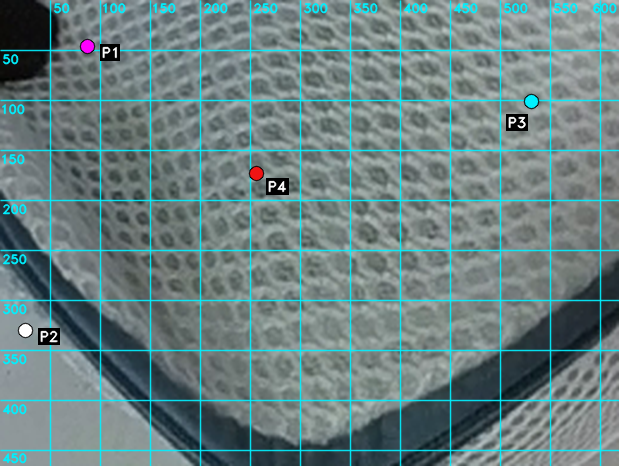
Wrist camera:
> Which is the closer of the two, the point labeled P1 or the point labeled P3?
The point labeled P3
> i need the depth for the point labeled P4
12.0 cm
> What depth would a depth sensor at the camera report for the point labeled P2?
27.8 cm
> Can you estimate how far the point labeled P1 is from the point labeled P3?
7.7 cm
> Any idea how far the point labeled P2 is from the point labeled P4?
18.9 cm
